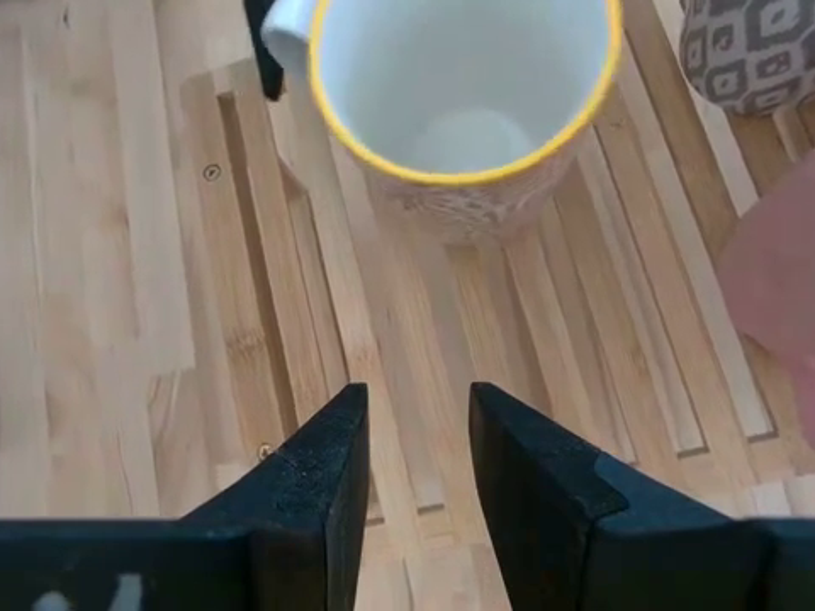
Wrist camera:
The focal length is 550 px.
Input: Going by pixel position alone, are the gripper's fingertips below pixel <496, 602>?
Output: No.
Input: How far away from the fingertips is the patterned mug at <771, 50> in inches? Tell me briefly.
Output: Around 7.3 inches, I'd say.
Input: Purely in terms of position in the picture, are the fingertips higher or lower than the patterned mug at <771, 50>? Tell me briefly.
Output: The fingertips are lower in the picture.
